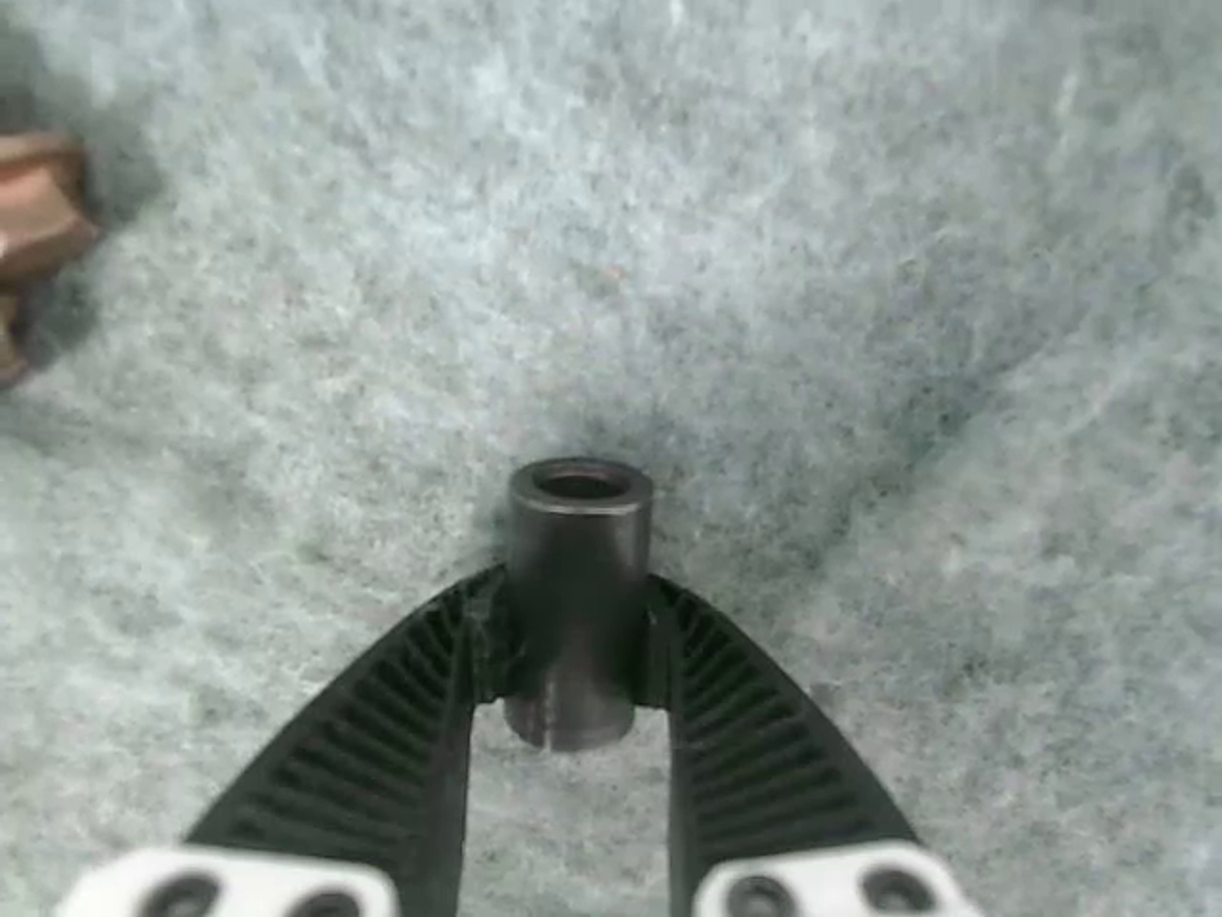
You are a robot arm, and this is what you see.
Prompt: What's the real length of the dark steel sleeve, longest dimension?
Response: 3.7 cm

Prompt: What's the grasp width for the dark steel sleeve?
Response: 1.7 cm

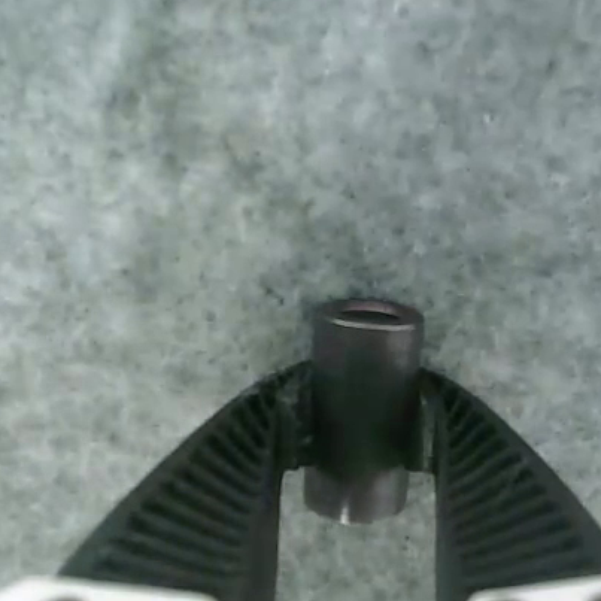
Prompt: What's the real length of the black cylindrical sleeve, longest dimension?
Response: 3.7 cm

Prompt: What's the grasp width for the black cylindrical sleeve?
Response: 1.8 cm

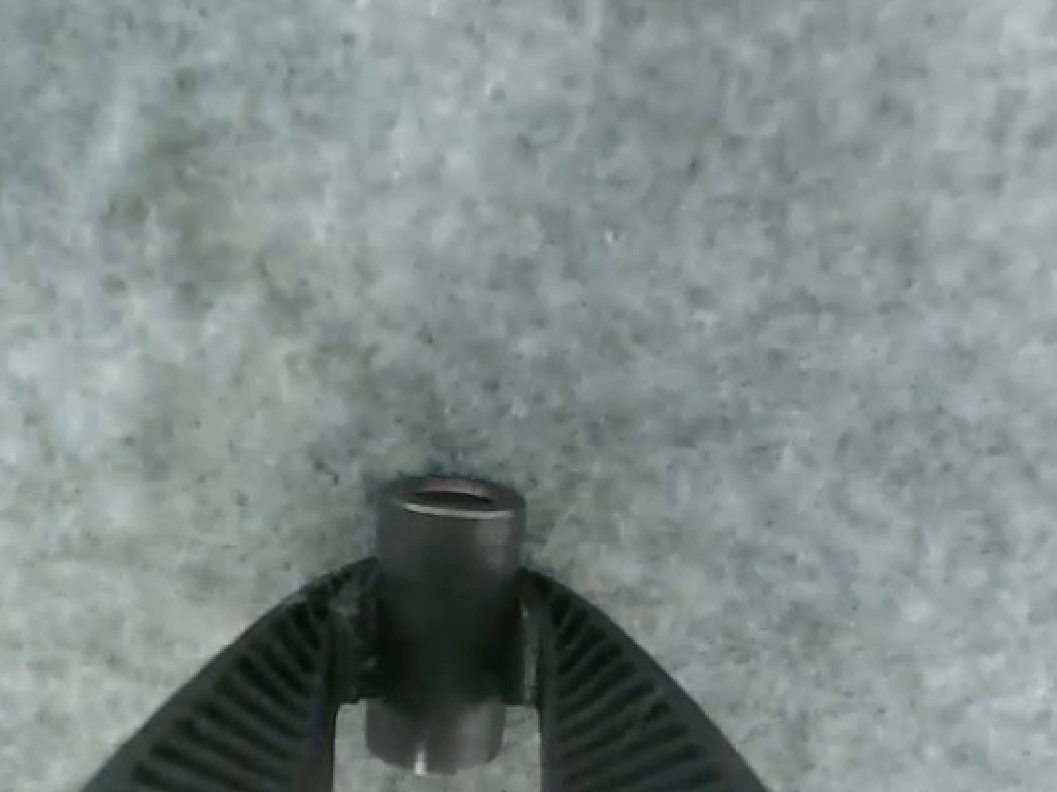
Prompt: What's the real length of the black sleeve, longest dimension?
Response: 3.7 cm

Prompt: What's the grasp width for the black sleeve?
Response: 1.8 cm

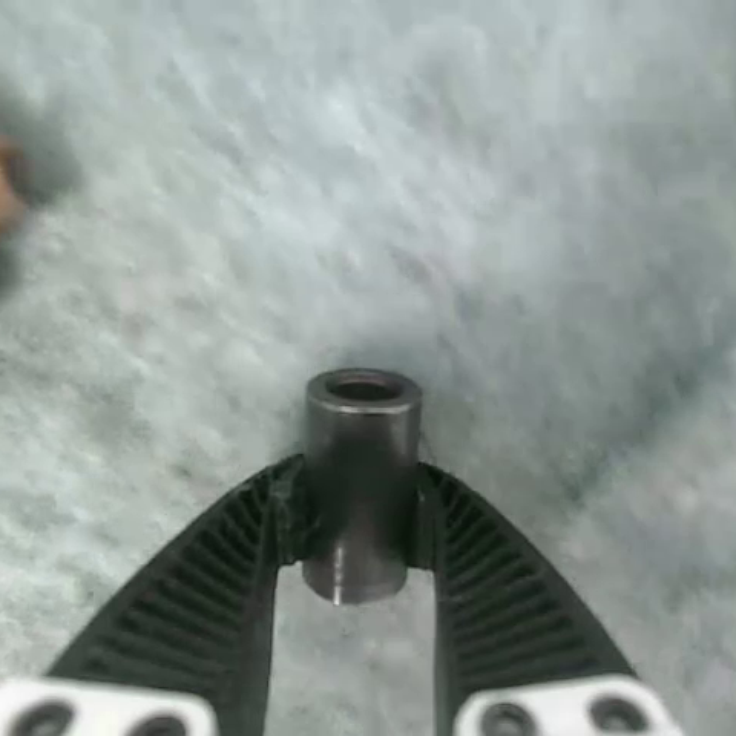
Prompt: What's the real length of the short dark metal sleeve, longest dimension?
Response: 3.9 cm

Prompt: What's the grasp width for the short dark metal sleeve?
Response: 1.7 cm

